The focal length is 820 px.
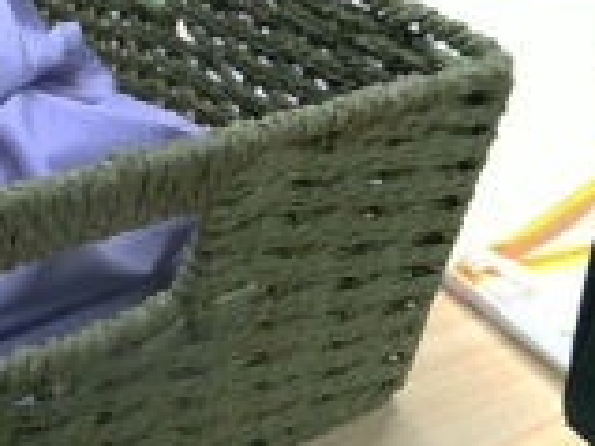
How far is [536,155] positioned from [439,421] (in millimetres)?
191

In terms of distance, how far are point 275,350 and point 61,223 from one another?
8.8 cm

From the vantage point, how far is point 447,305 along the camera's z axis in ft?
1.060

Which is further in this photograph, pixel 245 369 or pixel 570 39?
pixel 570 39

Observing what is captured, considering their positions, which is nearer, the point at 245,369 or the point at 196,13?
the point at 245,369

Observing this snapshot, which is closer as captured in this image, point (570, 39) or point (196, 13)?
point (196, 13)

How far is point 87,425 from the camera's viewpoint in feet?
0.612

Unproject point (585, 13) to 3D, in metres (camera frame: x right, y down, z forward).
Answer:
(0.190, -0.143, 0.602)

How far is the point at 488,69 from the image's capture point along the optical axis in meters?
0.198

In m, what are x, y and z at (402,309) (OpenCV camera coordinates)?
(0.028, 0.025, 0.244)

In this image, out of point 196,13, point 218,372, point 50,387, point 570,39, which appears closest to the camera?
point 50,387

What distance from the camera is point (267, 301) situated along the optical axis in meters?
0.201

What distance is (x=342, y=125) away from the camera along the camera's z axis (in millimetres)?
176

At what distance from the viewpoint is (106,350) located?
6.91 inches

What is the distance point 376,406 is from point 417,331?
0.104 feet

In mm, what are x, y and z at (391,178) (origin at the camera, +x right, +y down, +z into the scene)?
(21, -11, 201)

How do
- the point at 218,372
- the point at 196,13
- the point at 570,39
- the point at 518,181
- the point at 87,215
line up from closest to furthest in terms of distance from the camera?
the point at 87,215
the point at 218,372
the point at 196,13
the point at 518,181
the point at 570,39

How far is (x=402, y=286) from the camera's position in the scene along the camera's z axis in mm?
235

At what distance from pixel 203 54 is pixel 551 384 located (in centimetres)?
16.7

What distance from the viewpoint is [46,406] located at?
174 mm

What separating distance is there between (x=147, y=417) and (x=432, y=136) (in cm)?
9.6

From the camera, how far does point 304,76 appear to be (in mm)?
261

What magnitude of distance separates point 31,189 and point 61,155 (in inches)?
3.12
